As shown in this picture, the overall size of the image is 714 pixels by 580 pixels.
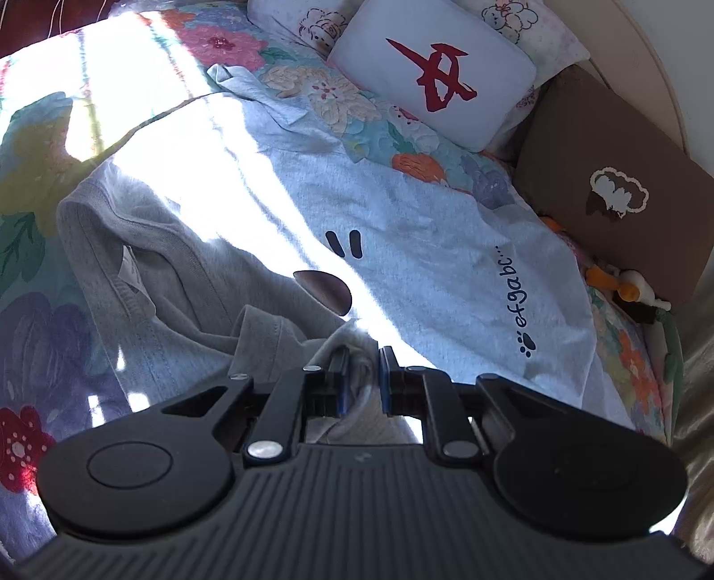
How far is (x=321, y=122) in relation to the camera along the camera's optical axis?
38.7 cm

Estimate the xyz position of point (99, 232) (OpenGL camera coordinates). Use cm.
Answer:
(-15.6, 2.6, -15.3)

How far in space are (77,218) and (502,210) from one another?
0.552m

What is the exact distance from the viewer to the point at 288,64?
430 mm

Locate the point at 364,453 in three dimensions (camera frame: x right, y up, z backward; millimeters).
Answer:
(1, -36, -61)

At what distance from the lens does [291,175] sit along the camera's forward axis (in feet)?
1.023

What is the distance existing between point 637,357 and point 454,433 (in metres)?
0.818

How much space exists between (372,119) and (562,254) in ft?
1.107

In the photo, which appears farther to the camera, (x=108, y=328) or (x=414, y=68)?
(x=414, y=68)

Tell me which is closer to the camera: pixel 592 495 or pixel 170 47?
pixel 592 495

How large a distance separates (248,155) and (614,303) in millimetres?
798

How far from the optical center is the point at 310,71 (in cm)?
45.4

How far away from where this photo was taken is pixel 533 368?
1.052 ft

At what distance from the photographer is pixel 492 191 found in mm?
525

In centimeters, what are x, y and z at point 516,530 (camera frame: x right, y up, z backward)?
(2.5, -4.2, -3.8)

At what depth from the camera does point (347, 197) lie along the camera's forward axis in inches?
12.95

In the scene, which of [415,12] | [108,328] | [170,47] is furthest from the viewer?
[415,12]

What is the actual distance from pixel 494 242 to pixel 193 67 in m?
0.452

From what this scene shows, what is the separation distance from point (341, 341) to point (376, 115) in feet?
1.354

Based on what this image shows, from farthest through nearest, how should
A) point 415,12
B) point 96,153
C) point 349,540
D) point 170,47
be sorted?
point 415,12 > point 170,47 > point 96,153 > point 349,540

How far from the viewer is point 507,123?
23.64 inches

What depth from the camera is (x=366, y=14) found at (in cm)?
45.6

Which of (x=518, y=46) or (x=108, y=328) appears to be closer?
(x=108, y=328)
